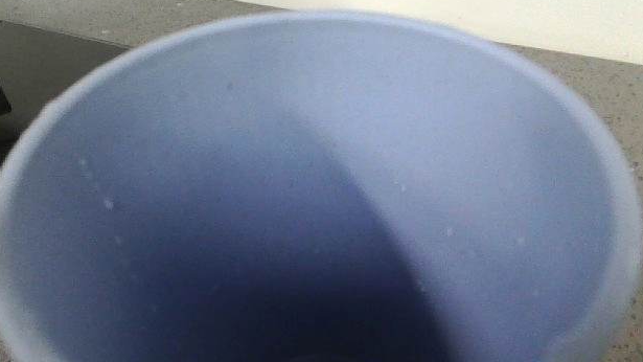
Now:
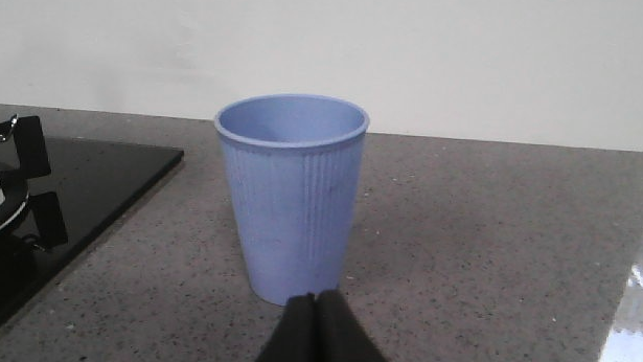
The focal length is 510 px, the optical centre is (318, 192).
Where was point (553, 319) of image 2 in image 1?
out of view
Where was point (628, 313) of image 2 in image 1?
out of view
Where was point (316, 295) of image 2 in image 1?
out of view
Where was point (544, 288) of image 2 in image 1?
out of view
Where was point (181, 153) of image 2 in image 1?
hidden
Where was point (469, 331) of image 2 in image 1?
out of view
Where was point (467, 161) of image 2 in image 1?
out of view
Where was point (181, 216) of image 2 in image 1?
hidden
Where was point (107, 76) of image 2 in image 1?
out of view
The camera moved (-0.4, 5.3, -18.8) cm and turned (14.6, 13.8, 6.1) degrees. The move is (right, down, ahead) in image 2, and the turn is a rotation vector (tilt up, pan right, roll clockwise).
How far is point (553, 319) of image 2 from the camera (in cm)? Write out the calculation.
In image 1: out of view, so can't triangulate
Depth by eye ≈ 29.1 cm
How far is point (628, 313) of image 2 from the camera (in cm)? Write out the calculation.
In image 1: out of view, so can't triangulate
Depth by eye ≈ 29.7 cm
